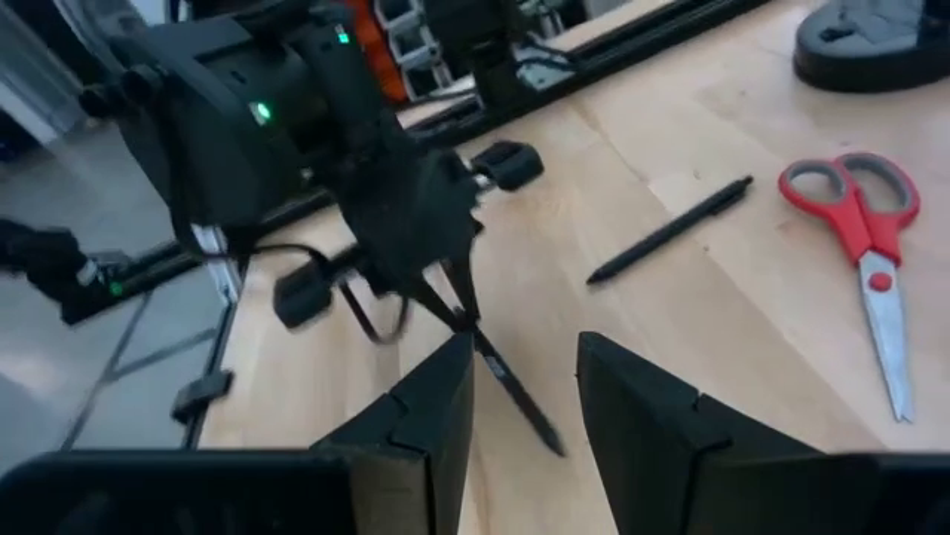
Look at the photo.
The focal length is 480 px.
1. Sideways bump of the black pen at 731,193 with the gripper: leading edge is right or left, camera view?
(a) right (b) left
a
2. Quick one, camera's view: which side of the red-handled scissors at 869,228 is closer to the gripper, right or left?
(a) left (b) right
a
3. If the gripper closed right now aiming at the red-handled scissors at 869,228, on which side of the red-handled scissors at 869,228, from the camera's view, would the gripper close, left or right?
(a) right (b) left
b
